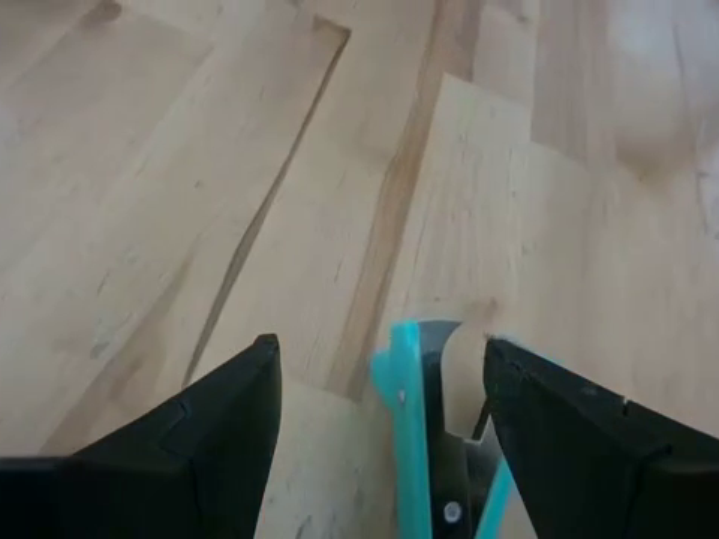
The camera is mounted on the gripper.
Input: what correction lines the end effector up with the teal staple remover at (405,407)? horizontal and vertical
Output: Go 8 mm to the right and 27 mm down.
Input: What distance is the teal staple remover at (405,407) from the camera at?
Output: Roughly 136 mm from the viewpoint.
